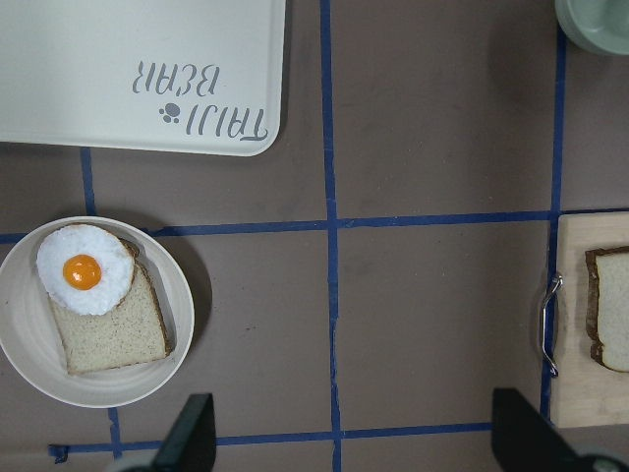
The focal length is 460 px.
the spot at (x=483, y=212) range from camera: 47 cm
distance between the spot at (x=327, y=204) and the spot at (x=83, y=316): 27 cm
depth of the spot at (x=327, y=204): 47 cm
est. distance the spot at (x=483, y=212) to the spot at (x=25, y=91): 47 cm
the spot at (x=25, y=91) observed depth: 44 cm
